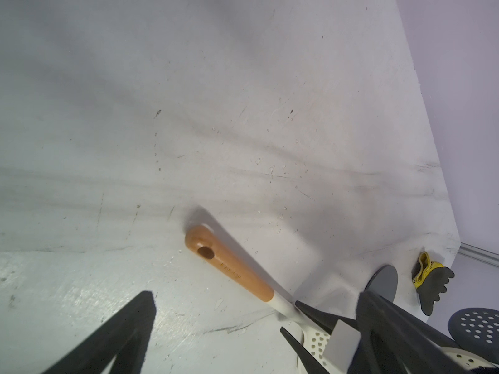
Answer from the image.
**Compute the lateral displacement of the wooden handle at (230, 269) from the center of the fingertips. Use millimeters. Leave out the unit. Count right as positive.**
-28

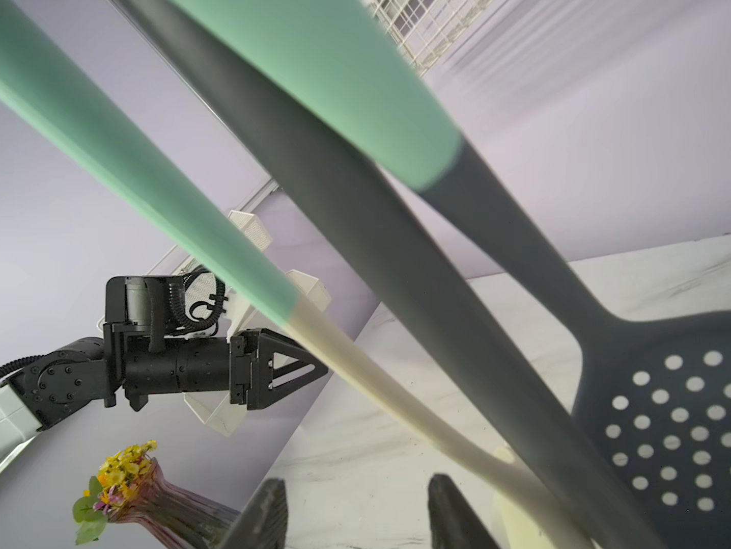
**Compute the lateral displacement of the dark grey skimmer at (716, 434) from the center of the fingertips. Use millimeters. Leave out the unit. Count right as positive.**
149

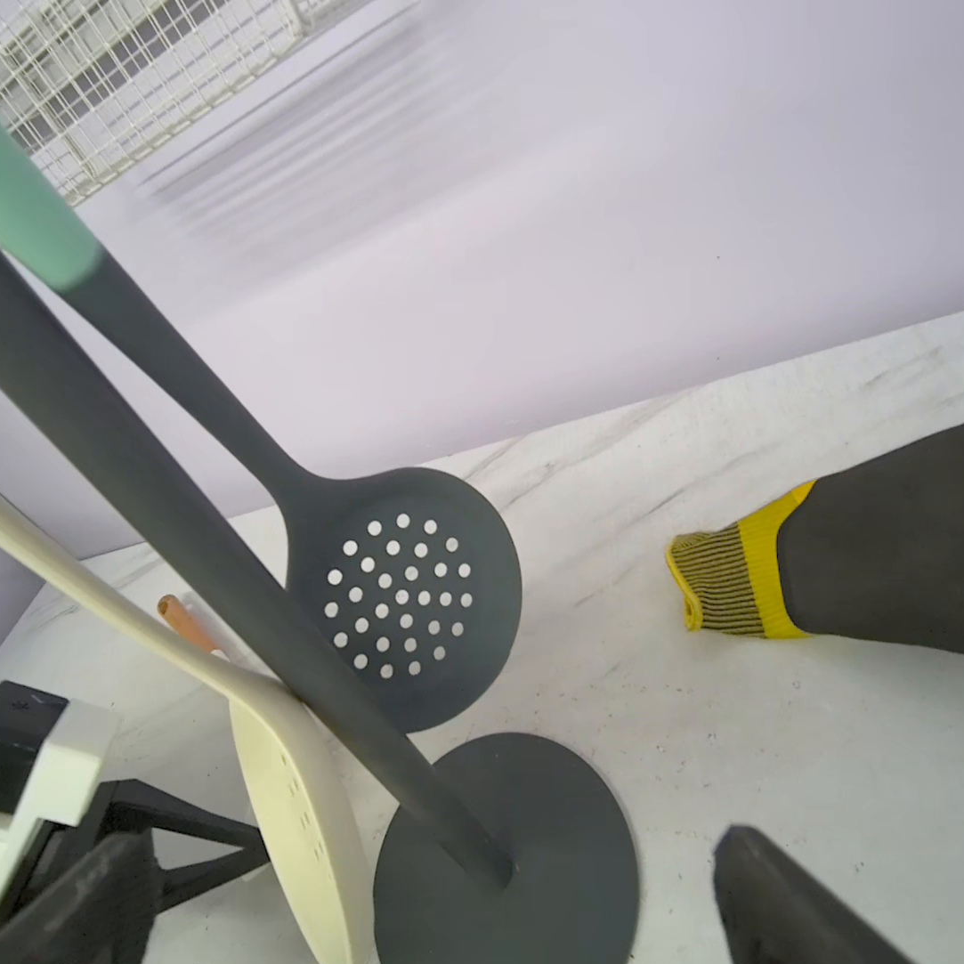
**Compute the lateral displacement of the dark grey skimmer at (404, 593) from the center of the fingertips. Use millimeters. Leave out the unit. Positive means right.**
-10

